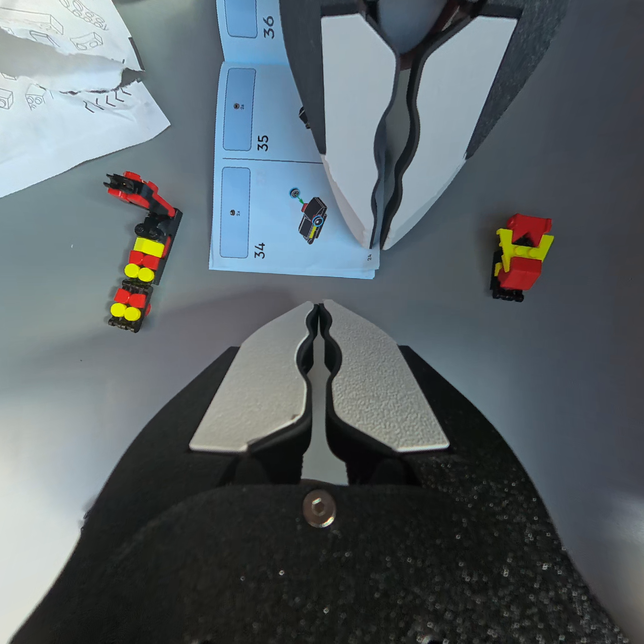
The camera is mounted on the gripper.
(1) How far away does pixel (354, 170) sit from the point where this was shot?
(A) 58.8cm
(B) 34.9cm
(C) 12.3cm
(D) 20.7cm
Solution: (C)
(2) From where the camera sits, does pixel (486, 154) lie nearer than pixel (251, 454)?
(A) Yes
(B) No
Solution: (B)
(3) Give me the depth of pixel (139, 101).
(A) 16.4cm
(B) 7.7cm
Solution: (A)
(4) depth of pixel (79, 186)
(A) 16.9cm
(B) 8.1cm
(C) 3.8cm
(D) 1.8cm
Solution: (A)
(5) When you look at this picture and think about how far things are from the camera, which would you say is nearer, pixel (380, 18) or pixel (266, 411)?
(A) pixel (266, 411)
(B) pixel (380, 18)
Solution: (A)
(6) What is the true 3D distance from pixel (79, 186) to pixel (354, 170)?
(A) 17.4cm
(B) 9.7cm
Solution: (A)
